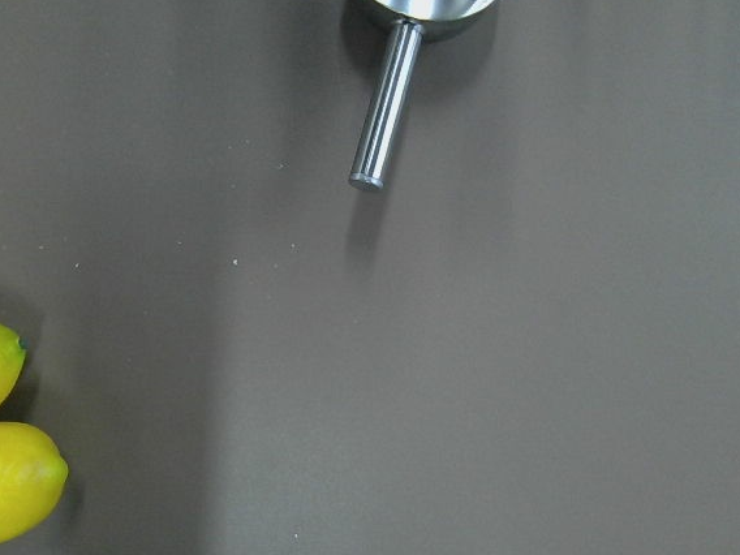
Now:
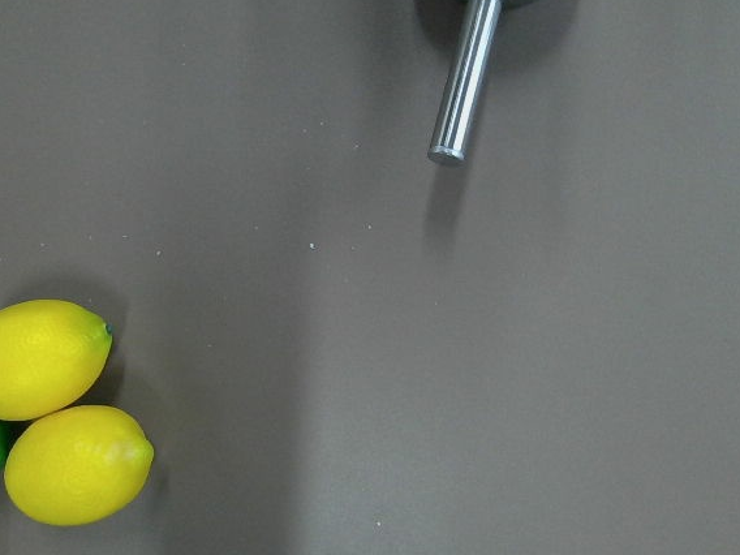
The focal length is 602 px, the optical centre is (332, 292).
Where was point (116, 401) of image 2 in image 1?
[31, 416]
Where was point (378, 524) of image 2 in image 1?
[295, 536]
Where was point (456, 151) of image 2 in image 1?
[375, 179]
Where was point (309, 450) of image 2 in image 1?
[228, 464]
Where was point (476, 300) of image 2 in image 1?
[393, 319]
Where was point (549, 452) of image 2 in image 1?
[458, 464]
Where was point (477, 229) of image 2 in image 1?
[396, 251]
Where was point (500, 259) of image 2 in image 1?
[417, 280]
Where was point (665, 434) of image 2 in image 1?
[564, 447]
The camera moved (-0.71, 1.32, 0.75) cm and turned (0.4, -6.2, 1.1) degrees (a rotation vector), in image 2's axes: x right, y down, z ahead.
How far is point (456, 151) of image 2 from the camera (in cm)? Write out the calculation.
In image 1: (375, 179)
Lens distortion: small
Without the rotation = (375, 179) rotated by (-0.4, 6.2, -1.1) degrees = (439, 180)
Disparity in y = 180 − 151 = 29 px
Pixels from centre = 180 − 292 = -112 px
Depth = (focal length × move down − pixels from centre × move ahead) ÷ disparity = (602 × 1.32 − (-112) × 0.75) ÷ 29 = (794.64 − (-84)) ÷ 29 = 878.64 ÷ 29 = 30.3 cm
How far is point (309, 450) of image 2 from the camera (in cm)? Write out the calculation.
In image 1: (228, 464)
Lens distortion: small
Without the rotation = (228, 464) rotated by (-0.4, 6.2, -1.1) degrees = (297, 468)
Disparity in y = 468 − 450 = 18 px
Pixels from centre = 468 − 292 = 176 px
Depth = (focal length × move down − pixels from centre × move ahead) ÷ disparity = (602 × 1.32 − 176 × 0.75) ÷ 18 = (794.64 − 132) ÷ 18 = 662.64 ÷ 18 = 36.8 cm
